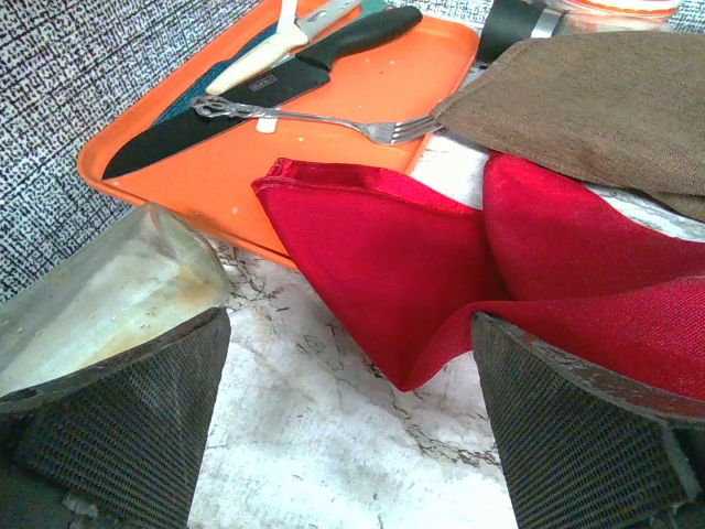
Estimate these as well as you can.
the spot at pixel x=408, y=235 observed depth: 0.25 metres
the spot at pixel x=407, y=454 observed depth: 0.20 metres
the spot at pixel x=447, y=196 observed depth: 0.27 metres
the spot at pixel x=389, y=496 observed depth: 0.19 metres
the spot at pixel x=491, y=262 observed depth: 0.24 metres
